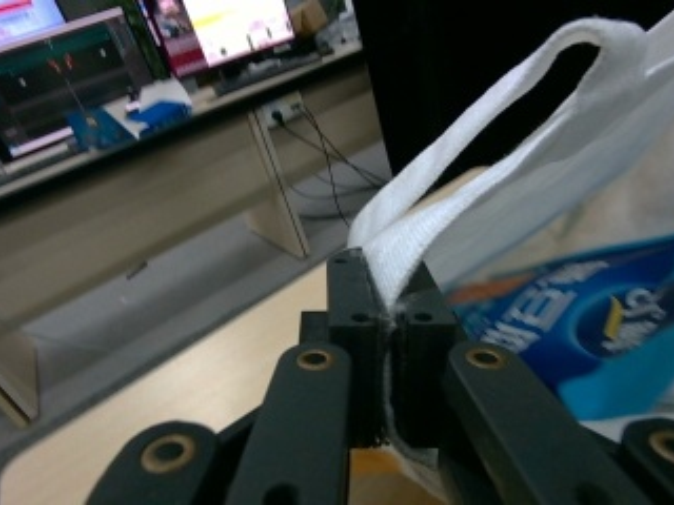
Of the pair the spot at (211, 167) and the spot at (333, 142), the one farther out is the spot at (333, 142).
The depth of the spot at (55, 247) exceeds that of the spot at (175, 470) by 1.42m.
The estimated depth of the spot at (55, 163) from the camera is 1.47m.
